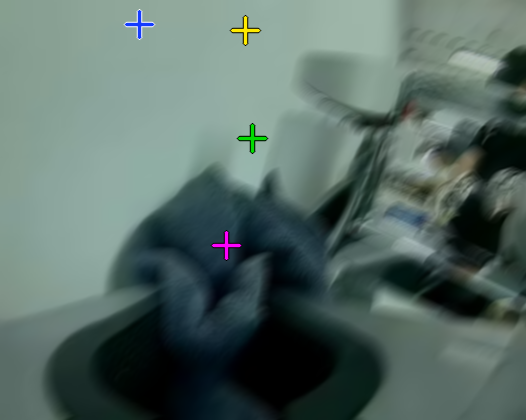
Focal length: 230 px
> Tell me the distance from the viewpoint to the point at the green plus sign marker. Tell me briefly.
Maybe 153 mm.
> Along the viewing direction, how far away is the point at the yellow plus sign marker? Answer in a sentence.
I'd say 107 mm.
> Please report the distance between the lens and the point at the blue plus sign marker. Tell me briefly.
Around 58 mm.
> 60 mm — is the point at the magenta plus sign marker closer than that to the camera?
No.
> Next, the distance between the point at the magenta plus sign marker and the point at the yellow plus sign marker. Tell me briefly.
Just about 115 mm.
